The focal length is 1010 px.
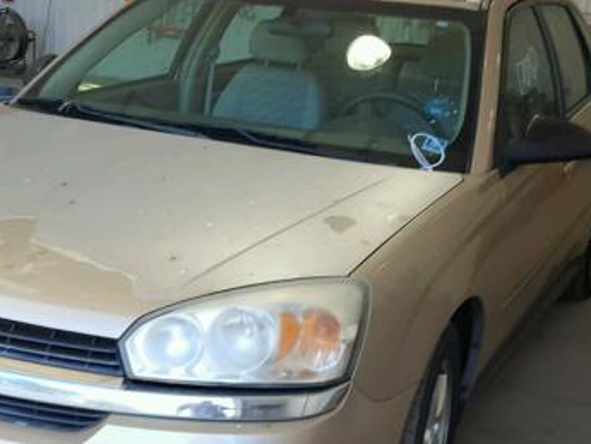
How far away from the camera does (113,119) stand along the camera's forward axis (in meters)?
2.85

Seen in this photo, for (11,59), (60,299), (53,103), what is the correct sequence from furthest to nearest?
(11,59) > (53,103) > (60,299)

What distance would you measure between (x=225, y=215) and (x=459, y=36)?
1112mm

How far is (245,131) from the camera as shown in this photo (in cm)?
278

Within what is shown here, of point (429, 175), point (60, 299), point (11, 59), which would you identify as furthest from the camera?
point (11, 59)

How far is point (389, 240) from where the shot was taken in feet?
6.93

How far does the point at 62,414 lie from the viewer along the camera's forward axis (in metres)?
1.77

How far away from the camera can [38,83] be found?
10.3 ft

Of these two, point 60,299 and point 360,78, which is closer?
point 60,299

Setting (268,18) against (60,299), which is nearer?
(60,299)

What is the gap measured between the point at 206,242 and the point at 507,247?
102cm

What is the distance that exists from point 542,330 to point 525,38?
1494mm

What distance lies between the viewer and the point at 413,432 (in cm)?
215

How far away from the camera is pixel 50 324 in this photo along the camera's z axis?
1.78 metres

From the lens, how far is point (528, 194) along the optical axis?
114 inches

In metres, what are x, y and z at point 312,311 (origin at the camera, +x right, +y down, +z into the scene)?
(0.03, 0.16, 1.86)

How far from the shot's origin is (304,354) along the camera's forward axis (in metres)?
1.83

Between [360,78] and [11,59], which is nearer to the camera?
[360,78]

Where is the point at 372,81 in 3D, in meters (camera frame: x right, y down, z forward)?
(0.22, -0.40, 2.90)

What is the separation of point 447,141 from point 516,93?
1.33ft

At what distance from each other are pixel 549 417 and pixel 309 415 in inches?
72.5

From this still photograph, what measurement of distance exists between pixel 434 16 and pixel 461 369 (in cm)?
106

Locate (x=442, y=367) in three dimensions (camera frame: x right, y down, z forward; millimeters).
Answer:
(338, 336, 2356)
